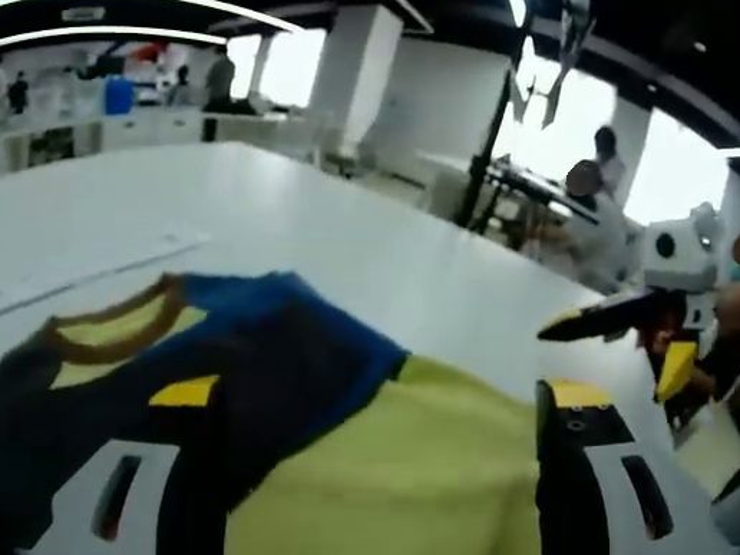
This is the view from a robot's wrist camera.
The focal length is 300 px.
From the viewpoint of this photo, the spot at pixel (415, 73) is 4.08 metres away.
Seen from the camera, the spot at pixel (598, 112) lies at a depth of 2.86 metres.
From the camera's viewpoint, the closer of the spot at pixel (433, 126) and the spot at pixel (131, 299) is the spot at pixel (131, 299).
From the spot at pixel (433, 126) to the spot at pixel (415, 73) it is 1.00 metres.
The depth offset of the spot at pixel (598, 151) relative to the spot at pixel (621, 286) is 0.30 metres.
The distance from the spot at pixel (598, 151) to the spot at pixel (131, 299) is 2.48 metres.
